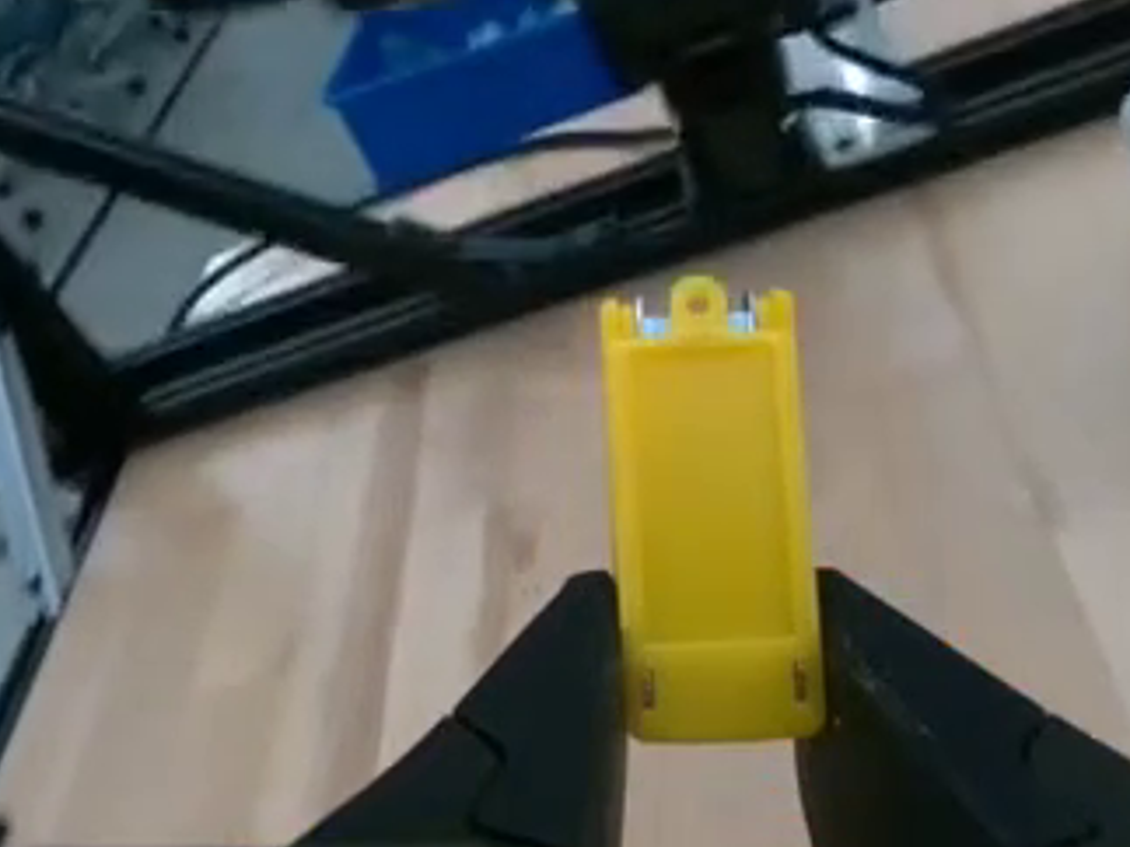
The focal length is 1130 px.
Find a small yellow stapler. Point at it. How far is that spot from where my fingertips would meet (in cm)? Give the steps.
Where the fingertips would meet: pixel (698, 612), depth ≈ 10.9 cm
Small yellow stapler: pixel (708, 502), depth ≈ 9.3 cm
Forward = object depth - fingertip depth = 9.3 - 10.9 = -1.6 cm
Right of the fingertips ≈ -0.1 cm
Down from the fingertips ≈ -1.2 cm
Total distance = sqrt(forward^2 + right^2 + down^2) = sqrt((-1.6)^2 + (-0.1)^2 + (-1.2)^2) = 2.0 cm
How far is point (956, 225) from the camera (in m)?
0.477
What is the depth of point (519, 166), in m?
0.659
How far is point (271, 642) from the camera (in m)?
0.455
